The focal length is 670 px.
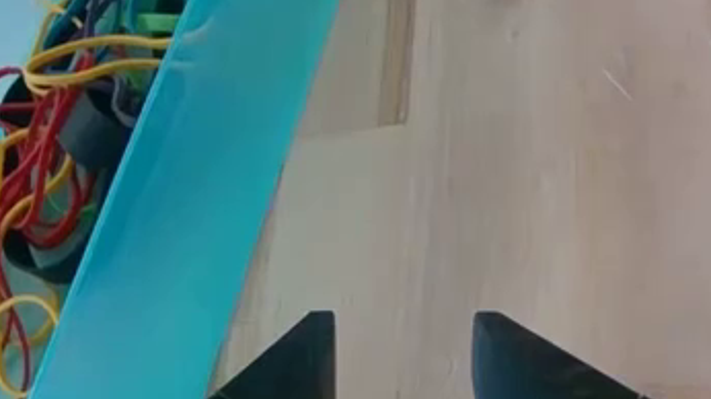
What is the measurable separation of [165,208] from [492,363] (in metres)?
0.106

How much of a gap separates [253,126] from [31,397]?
10.0 cm

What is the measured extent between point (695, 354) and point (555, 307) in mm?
33

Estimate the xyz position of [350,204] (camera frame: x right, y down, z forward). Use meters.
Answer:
(-0.002, 0.002, 0.208)

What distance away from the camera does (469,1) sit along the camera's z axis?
0.727 ft

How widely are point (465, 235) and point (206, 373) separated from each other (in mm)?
88

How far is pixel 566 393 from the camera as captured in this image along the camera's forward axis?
7.4cm

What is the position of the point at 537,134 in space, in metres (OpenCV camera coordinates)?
(0.052, -0.018, 0.192)

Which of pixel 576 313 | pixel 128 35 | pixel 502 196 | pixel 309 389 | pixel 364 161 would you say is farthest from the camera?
pixel 128 35

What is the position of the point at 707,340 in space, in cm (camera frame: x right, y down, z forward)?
(8.1, 3.2, 15.3)

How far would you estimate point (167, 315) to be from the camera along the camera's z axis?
17.7 centimetres

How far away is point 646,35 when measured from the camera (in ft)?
0.627

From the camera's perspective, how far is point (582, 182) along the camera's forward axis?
18.0 centimetres

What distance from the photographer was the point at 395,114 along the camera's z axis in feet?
0.705

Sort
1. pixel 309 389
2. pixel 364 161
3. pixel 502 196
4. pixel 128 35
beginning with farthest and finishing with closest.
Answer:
pixel 128 35, pixel 364 161, pixel 502 196, pixel 309 389

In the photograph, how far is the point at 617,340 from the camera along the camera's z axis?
0.160 metres

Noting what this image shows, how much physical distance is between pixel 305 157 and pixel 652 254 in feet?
0.362

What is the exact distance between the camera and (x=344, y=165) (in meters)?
0.215

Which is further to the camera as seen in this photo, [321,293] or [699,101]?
[321,293]

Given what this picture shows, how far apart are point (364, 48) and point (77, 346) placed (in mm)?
137

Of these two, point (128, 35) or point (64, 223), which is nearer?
point (64, 223)

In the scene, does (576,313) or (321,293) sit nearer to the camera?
(576,313)

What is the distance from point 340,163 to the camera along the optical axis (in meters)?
0.216
